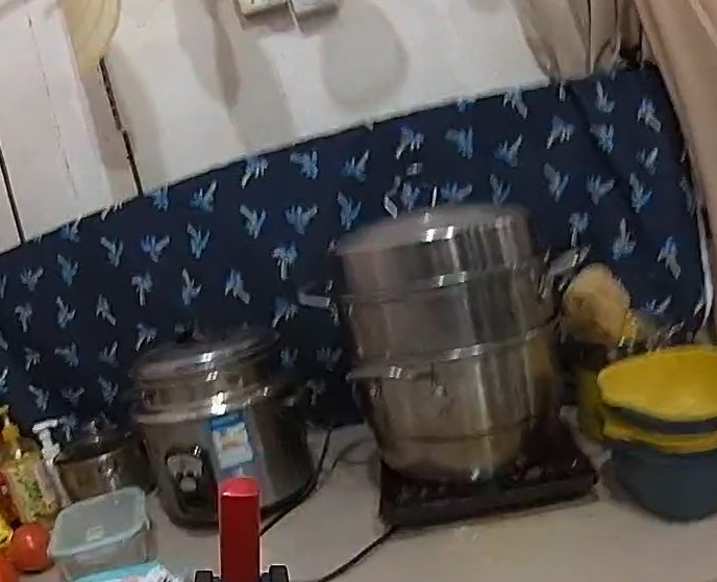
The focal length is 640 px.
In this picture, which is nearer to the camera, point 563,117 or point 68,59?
point 563,117

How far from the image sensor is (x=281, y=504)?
90.2 centimetres

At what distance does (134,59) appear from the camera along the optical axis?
1186mm

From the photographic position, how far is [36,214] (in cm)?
122.2

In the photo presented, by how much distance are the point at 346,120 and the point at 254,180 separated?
22.8 centimetres

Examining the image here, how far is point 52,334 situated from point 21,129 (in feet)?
1.486

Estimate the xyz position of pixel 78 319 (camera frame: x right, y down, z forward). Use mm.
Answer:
(-528, 41, 1150)

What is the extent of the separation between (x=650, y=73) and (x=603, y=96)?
10.6cm

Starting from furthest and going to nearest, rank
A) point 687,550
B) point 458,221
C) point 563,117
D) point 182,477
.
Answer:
point 563,117 → point 182,477 → point 458,221 → point 687,550

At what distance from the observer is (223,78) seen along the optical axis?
3.897 feet

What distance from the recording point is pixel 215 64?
3.887ft

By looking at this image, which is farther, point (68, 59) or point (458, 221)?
point (68, 59)

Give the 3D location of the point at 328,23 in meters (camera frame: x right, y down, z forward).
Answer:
(-0.037, -0.519, 1.172)

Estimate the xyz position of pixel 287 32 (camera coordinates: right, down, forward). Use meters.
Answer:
(-0.117, -0.504, 1.176)

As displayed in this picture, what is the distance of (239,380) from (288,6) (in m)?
0.740

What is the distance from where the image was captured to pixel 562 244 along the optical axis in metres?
1.095

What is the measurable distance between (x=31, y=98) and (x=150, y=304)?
0.538 metres

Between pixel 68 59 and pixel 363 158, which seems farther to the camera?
pixel 68 59

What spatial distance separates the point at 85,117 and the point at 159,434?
0.709 m

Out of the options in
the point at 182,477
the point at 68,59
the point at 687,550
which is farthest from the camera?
the point at 68,59

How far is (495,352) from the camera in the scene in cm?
75.0

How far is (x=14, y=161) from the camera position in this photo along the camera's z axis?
1212 millimetres

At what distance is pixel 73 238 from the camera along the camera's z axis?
3.677ft
